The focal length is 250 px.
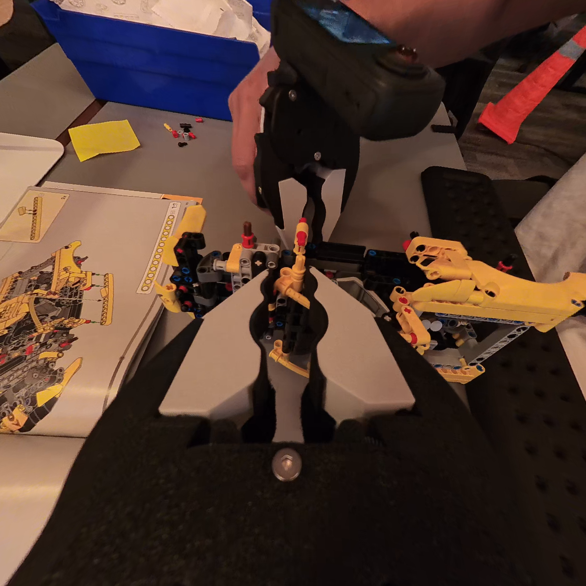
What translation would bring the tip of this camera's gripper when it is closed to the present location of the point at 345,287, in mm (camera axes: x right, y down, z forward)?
(36, 11, 14)

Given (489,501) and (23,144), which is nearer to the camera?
(489,501)

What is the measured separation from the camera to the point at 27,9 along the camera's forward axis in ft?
6.598

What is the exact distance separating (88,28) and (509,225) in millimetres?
583

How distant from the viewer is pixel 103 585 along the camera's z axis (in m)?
0.036

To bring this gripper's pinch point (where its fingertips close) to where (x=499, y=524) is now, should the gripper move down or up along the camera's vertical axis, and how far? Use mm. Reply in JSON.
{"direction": "down", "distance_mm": 57}

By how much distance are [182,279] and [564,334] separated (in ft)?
1.167

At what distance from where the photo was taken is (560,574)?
0.154 m

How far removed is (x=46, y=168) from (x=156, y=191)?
0.139 meters

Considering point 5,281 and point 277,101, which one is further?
point 5,281

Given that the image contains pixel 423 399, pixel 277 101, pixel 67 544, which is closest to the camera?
pixel 67 544

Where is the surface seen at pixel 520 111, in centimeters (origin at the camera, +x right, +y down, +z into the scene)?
(147.0, -117.4, 159.0)

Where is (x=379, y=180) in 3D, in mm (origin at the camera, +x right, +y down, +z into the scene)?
(126, -163, 356)

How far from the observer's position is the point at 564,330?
24.5cm

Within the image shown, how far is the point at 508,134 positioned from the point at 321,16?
2.302 meters

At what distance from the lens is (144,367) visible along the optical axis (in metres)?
0.074

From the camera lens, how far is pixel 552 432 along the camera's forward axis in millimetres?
194

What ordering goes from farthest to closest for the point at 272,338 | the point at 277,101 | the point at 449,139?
the point at 449,139 > the point at 272,338 > the point at 277,101

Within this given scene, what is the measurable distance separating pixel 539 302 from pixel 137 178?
1.352 feet

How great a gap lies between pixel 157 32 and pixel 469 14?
342 millimetres

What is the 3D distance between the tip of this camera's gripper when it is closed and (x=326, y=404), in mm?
93

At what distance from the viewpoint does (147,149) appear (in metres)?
0.347

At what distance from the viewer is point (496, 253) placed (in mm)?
280

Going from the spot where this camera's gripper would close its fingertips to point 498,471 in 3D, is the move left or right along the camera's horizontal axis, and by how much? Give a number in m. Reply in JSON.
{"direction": "right", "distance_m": 0.044}

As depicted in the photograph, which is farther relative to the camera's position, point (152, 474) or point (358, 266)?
point (358, 266)

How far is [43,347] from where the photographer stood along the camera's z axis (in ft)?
0.622

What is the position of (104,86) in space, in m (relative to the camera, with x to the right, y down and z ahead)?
(-0.286, -0.313, 0.373)
